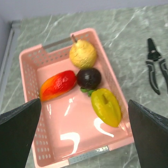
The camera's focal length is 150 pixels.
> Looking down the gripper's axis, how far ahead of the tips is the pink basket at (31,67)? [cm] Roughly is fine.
Roughly 23 cm.
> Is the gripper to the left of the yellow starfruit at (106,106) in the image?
Yes.
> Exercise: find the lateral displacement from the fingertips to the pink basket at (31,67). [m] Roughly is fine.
Left by 0.16 m.
